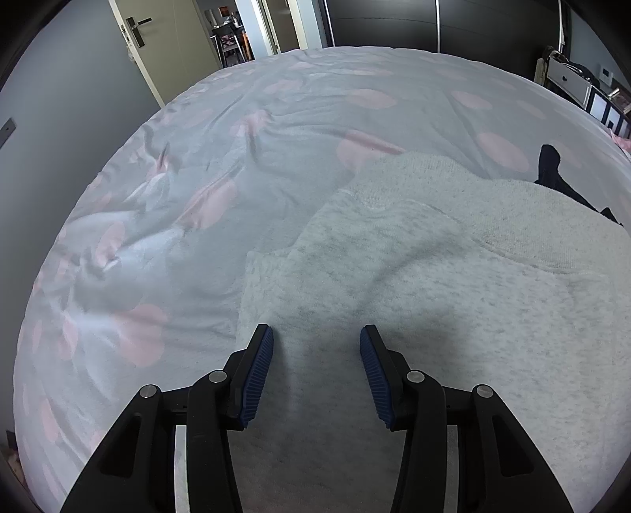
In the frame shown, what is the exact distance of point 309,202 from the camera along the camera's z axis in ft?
0.636

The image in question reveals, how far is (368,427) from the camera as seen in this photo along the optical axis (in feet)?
0.329

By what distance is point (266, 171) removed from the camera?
22.5 cm

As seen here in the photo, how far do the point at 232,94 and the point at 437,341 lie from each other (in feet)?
1.827

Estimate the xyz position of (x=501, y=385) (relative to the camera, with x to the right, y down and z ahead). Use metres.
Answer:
(0.101, 0.064, 0.091)

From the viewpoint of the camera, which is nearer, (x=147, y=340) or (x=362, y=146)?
(x=147, y=340)

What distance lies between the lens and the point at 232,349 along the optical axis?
14.5 cm

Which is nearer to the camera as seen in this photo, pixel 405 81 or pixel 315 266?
pixel 315 266

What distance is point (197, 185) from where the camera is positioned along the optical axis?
0.243 m

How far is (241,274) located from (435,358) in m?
0.139

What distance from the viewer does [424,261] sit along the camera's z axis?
12.6cm

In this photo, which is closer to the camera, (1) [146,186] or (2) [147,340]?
(2) [147,340]

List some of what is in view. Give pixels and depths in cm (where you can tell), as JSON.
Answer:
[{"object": "grey sweater", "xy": [413, 300], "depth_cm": 12.1}, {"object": "bedsheet", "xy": [165, 244], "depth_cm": 20.6}, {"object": "door", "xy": [158, 43]}]

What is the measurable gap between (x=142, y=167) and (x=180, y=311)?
330 mm

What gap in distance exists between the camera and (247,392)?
71 mm

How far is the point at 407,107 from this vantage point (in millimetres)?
256

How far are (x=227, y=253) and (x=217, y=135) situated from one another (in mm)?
228

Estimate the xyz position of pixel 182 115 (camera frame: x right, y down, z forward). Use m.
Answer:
(-0.309, -0.351, 0.419)
